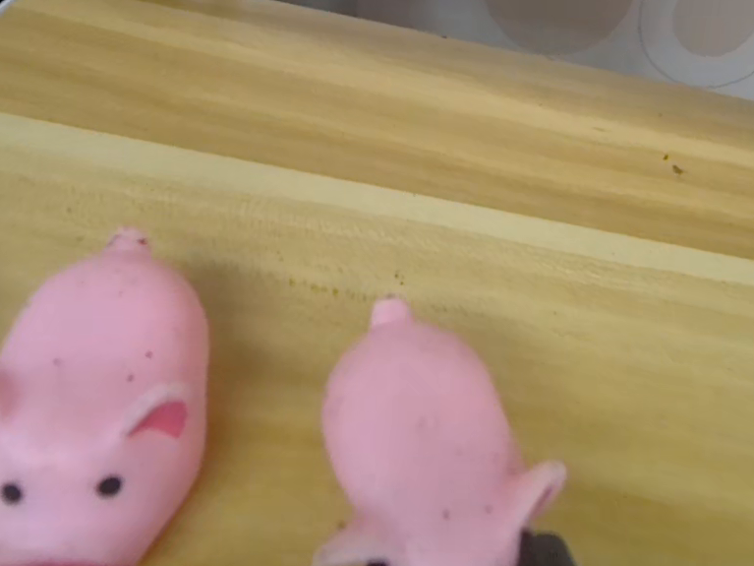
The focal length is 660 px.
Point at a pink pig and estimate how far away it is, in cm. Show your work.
Pixel: (80, 426)
Edges: (8, 333), (165, 524)
Size in pixels = √((165 - 8)² + (524 - 333)²) = 247 px
Actual size ≈ 3.5 cm
Depth = focal length × actual size / size in pixels = 660 × 3.5 / 247 = 9.4 cm
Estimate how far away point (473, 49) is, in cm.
22.4
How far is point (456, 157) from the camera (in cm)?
18.2
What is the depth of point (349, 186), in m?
0.167
